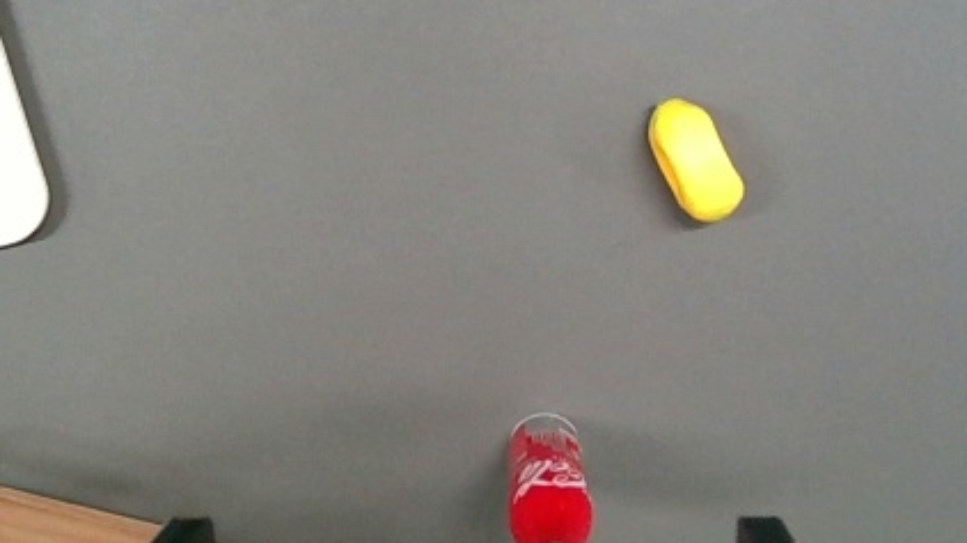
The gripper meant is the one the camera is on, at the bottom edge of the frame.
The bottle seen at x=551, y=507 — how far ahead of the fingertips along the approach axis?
It's 0.349 m.
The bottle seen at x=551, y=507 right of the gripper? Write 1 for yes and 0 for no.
1
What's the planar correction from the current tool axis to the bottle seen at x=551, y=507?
Move 0.025 m right and 0.155 m down.
